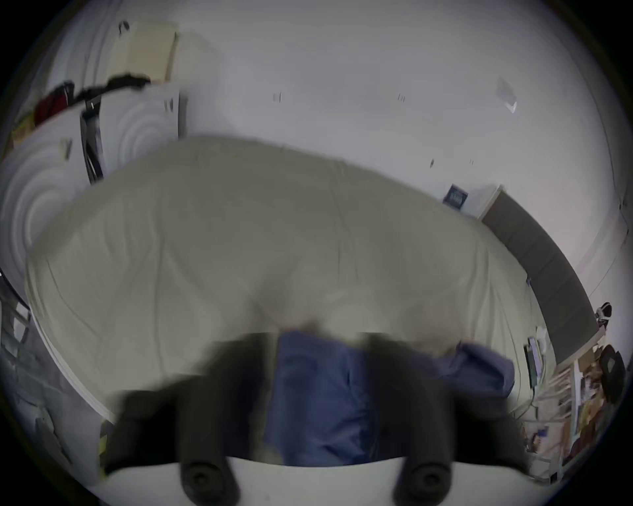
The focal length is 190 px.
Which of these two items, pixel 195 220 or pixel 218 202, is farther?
pixel 218 202

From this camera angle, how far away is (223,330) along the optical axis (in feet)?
0.727

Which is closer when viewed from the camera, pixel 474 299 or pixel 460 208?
pixel 474 299

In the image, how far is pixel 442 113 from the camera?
2.276 feet

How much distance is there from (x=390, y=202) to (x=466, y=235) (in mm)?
433

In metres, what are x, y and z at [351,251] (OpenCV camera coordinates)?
(0.076, -0.006, 0.402)

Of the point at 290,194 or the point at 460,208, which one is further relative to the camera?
the point at 460,208

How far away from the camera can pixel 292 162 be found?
765mm

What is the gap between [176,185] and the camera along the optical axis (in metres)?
0.431

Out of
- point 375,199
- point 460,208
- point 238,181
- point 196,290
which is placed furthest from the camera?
point 460,208

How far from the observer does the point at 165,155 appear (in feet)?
1.936

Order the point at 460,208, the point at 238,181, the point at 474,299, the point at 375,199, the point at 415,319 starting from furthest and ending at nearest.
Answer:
the point at 460,208 → the point at 375,199 → the point at 238,181 → the point at 474,299 → the point at 415,319

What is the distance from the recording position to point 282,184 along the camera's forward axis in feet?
1.853

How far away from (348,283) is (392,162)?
3.085 ft

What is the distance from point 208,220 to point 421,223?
683 mm

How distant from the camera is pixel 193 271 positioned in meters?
0.270

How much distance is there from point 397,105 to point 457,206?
2.610ft

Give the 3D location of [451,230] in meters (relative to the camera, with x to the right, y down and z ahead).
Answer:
(0.586, -0.100, 0.677)

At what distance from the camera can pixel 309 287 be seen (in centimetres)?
30.8

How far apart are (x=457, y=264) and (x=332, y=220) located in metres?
0.430

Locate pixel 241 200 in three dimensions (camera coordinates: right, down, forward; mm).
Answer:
(-193, -136, 443)

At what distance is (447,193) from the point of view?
1013mm

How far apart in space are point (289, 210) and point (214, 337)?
0.338 meters
